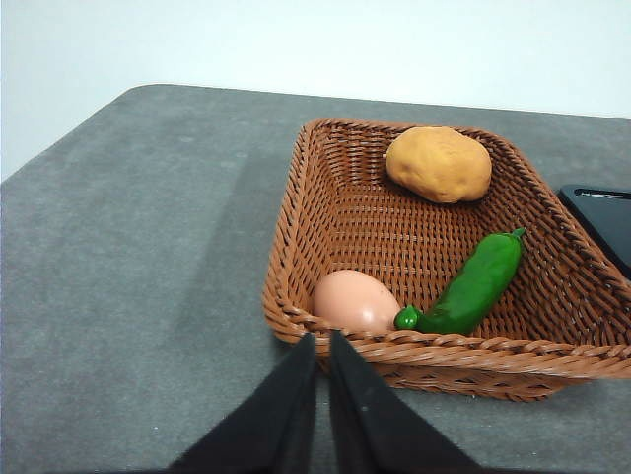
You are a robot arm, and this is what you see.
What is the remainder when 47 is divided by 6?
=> The remainder is 5
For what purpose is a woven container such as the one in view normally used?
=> Holding or carrying items
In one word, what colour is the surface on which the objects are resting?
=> Grey
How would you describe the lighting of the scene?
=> Bright and fairly even
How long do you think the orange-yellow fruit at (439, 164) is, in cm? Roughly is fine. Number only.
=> 9
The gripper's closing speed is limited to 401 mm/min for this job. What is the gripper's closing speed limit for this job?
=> The gripper's closing speed limit is 401 mm/min.
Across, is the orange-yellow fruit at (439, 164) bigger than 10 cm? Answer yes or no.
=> No.
